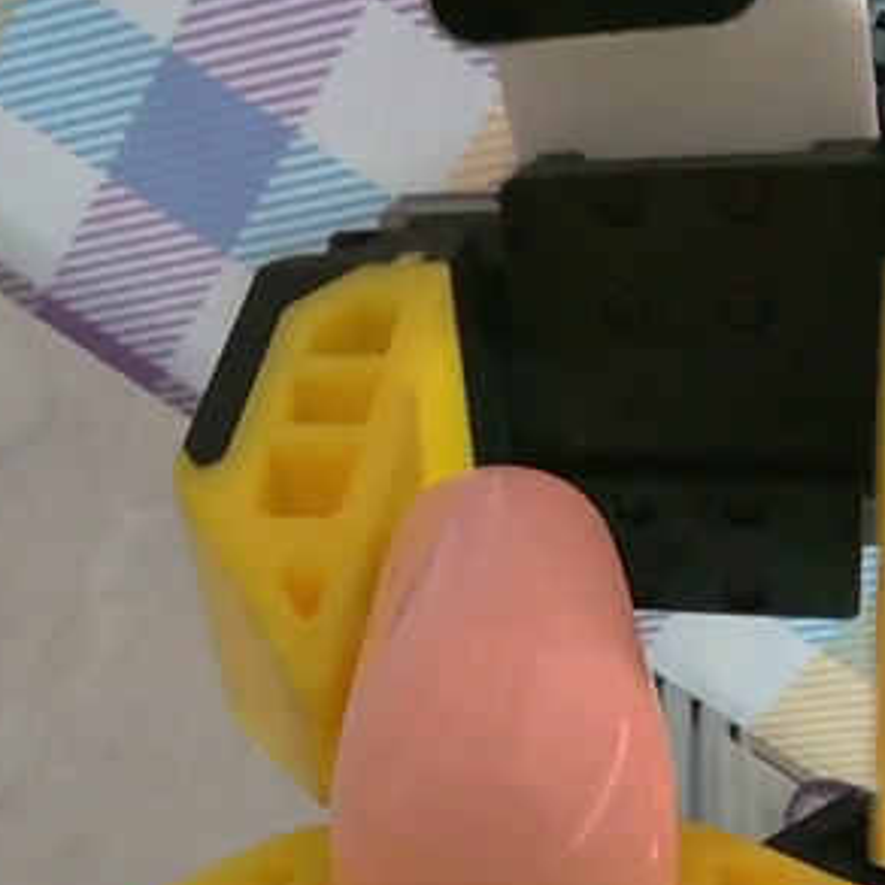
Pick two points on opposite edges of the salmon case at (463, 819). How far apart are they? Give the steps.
Physical size ≈ 2.0 cm
Edges: (331, 819), (677, 819)
Apparent size = 677 - 331 = 346 px
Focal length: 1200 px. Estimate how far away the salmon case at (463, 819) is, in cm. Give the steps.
Depth = focal length × physical size / apparent size = 1200 × 2.0 / 346 = 6.9 cm
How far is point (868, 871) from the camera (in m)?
0.41
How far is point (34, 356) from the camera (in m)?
0.66
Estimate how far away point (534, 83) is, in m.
0.17
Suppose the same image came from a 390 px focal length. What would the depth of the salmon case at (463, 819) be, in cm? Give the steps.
Depth = focal length × physical size / apparent size = 390 × 2.0 / 346 = 2.3 cm
